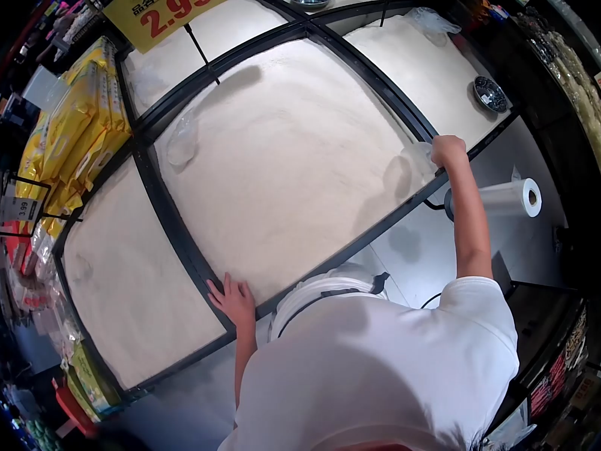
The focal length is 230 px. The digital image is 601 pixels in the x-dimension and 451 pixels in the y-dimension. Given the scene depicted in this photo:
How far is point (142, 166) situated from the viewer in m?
0.660

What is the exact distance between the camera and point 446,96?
80.3 centimetres

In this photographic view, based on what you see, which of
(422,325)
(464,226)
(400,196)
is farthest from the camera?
(400,196)

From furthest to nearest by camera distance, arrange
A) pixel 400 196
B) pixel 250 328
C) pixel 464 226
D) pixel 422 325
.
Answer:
pixel 400 196 → pixel 250 328 → pixel 464 226 → pixel 422 325

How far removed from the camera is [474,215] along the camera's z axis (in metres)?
0.327

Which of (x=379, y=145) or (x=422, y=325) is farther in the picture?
(x=379, y=145)

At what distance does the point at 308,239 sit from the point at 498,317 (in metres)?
0.552

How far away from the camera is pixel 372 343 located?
200 mm

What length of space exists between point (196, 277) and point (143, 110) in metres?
0.794

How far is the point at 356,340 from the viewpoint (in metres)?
0.211

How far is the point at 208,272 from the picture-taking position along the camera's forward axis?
62.2cm

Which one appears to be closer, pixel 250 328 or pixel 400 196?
pixel 250 328

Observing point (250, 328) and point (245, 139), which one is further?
point (245, 139)

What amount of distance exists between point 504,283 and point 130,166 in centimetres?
298.5

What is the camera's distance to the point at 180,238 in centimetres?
63.5

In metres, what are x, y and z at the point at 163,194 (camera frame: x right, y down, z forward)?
(-0.448, -0.106, 0.658)

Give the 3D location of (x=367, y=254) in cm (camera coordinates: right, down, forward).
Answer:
(42.6, 18.5, 143.7)

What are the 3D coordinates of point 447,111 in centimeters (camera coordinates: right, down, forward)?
(66.5, -53.0, 80.9)

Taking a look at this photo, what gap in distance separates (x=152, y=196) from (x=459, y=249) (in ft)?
2.792

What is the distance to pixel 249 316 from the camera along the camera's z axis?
563 mm

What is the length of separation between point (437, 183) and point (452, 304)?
1.664 ft

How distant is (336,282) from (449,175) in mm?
322

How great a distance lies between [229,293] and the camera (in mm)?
588
